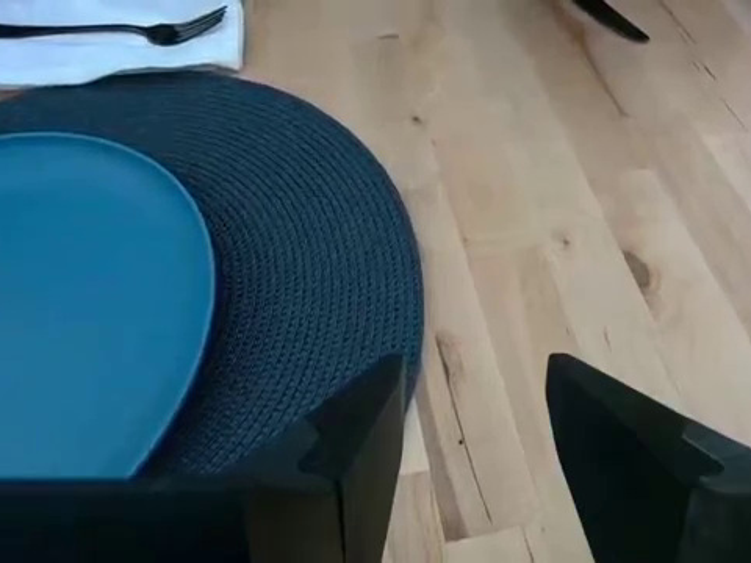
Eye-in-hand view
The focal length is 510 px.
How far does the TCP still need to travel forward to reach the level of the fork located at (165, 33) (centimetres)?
33.2 centimetres

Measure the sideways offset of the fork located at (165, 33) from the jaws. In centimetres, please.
left 21.3 centimetres

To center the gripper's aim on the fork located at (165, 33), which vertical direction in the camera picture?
up

